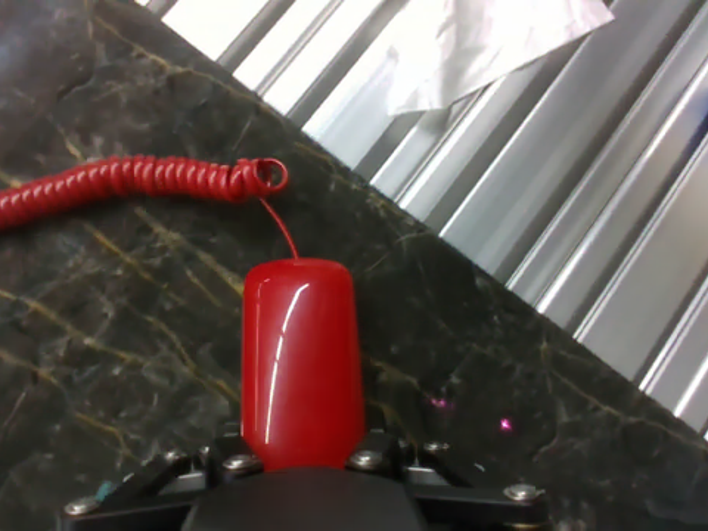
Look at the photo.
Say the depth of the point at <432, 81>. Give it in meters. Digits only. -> 0.303
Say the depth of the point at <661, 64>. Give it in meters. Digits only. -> 0.341
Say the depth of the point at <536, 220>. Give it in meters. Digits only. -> 0.316
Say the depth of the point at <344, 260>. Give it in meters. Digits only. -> 0.294
